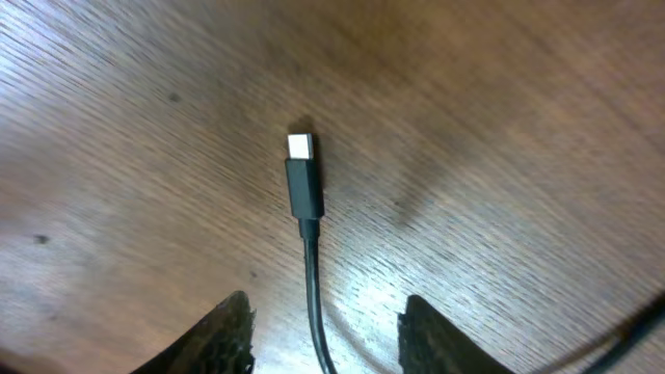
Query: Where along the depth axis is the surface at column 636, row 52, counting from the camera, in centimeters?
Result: About 8.3 centimeters
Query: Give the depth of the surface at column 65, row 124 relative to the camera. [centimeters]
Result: About 10.9 centimeters
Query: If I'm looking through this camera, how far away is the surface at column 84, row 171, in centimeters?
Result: About 11.5 centimeters
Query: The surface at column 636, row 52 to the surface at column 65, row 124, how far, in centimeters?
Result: About 16.4 centimeters
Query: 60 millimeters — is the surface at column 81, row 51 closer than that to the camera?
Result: No
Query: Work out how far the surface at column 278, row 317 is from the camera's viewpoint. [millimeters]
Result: About 134 millimeters
